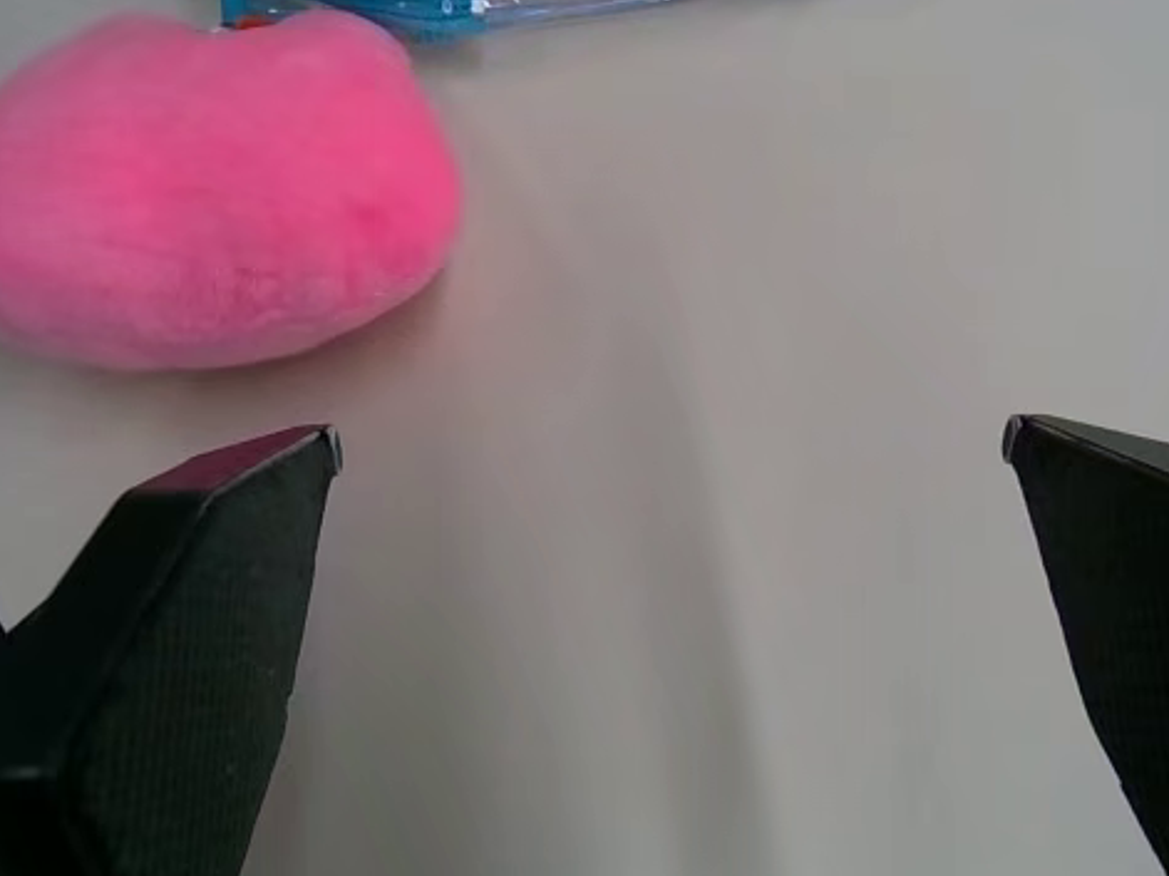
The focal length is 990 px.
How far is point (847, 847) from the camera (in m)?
0.17
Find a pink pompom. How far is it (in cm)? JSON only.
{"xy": [174, 194], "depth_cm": 15.3}
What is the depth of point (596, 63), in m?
0.25
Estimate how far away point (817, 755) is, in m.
0.18
